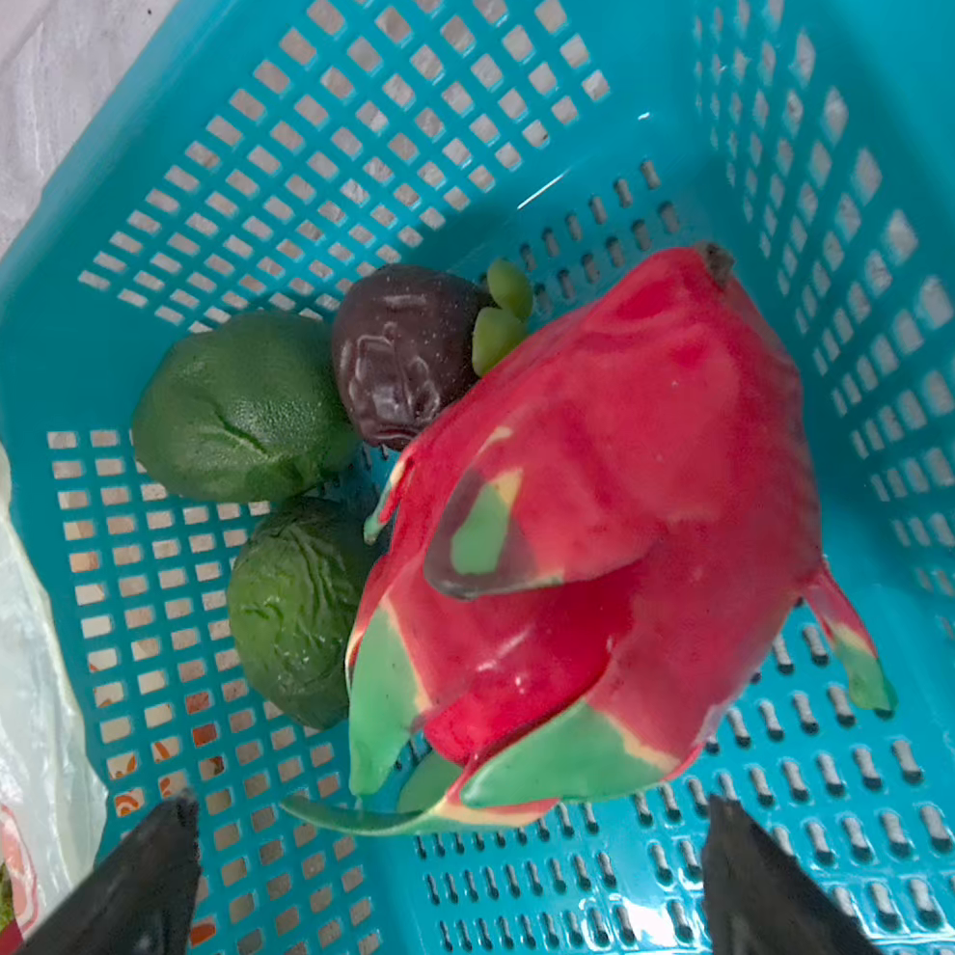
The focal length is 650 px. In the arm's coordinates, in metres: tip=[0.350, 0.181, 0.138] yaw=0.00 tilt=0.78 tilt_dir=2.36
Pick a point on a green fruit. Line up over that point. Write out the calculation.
Green fruit: at (243, 430)
Spot straight below the gripper: (556, 748)
Error right in the picture: about -0.124 m
Error up in the picture: about 0.061 m
Picture right, in the arm's axes = (cos(yaw), sin(yaw)) = (cos(0.00), sin(0.00)) = (1.000, 0.000)
Picture up, in the arm's axes = (-sin(yaw), cos(yaw)) = (0.000, 1.000)
Move = error right * picture right + error up * picture up = -0.124 * (1.000, 0.000) + 0.061 * (0.000, 1.000) = (-0.124, 0.061) m
Goal = tip + move = (0.350, 0.181) + (-0.124, 0.061) = (0.226, 0.242) m
Length of the move = sqrt((-0.124)^2 + 0.061^2) = 0.138 m
Already lined up (within 0.02 m)? 0.138 >= 0.02, so no
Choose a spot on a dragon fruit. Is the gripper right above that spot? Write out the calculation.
Dragon fruit: at (604, 559)
Spot straight below the gripper: (556, 748)
Error right in the picture: about 0.015 m
Error up in the picture: about 0.035 m
Picture right, in the arm's axes = (cos(yaw), sin(yaw)) = (cos(0.00), sin(0.00)) = (1.000, 0.000)
Picture up, in the arm's axes = (-sin(yaw), cos(yaw)) = (0.000, 1.000)
Move = error right * picture right + error up * picture up = 0.015 * (1.000, 0.000) + 0.035 * (0.000, 1.000) = (0.015, 0.035) m
Goal = tip + move = (0.350, 0.181) + (0.015, 0.035) = (0.365, 0.216) m
Length of the move = sqrt(0.015^2 + 0.035^2) = 0.038 m
Lined up (within 0.02 m)? 0.038 >= 0.02, so no
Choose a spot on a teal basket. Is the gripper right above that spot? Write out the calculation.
Teal basket: at (571, 60)
Spot straight below the gripper: (556, 748)
Error right in the picture: about -0.021 m (measured in the arm's xy plane; from this camera angle, the point appears right of the landing spot)
Error up in the picture: about 0.157 m
Picture right, in the arm's axes = (cos(yaw), sin(yaw)) = (cos(0.00), sin(0.00)) = (1.000, 0.000)
Picture up, in the arm's axes = (-sin(yaw), cos(yaw)) = (0.000, 1.000)
Move = error right * picture right + error up * picture up = -0.021 * (1.000, 0.000) + 0.157 * (0.000, 1.000) = (-0.021, 0.157) m
Goal = tip + move = (0.350, 0.181) + (-0.021, 0.157) = (0.329, 0.338) m
Length of the move = sqrt((-0.021)^2 + 0.157^2) = 0.158 m
Lined up (within 0.02 m)? 0.158 >= 0.02, so no
